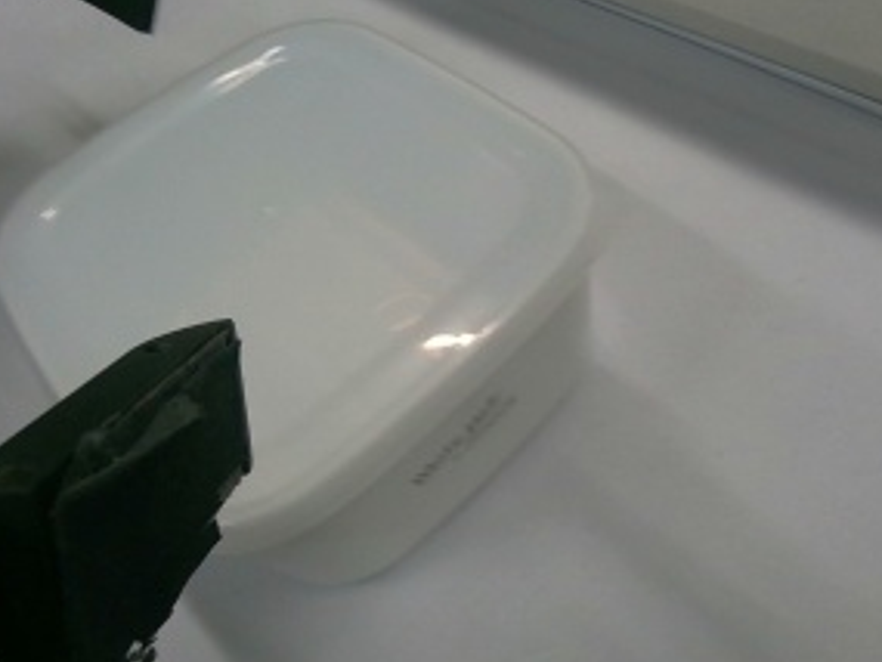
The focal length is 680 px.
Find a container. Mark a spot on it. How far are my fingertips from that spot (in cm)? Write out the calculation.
Where the fingertips would meet: at (565, 341), depth ≈ 11.2 cm
Container: at (323, 202), depth ≈ 15.0 cm
Ahead = object depth − fingertip depth = 15.0 − 11.2 = 3.8 cm
Right of the fingertips ≈ -5.1 cm
Down from the fingertips ≈ -2.9 cm
Distance = √(ahead² + right² + down²) = √(3.8² + (-5.1)² + (-2.9)²) = 7.0 cm
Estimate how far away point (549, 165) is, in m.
0.145
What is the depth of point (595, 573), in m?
0.160
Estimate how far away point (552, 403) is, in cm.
18.6
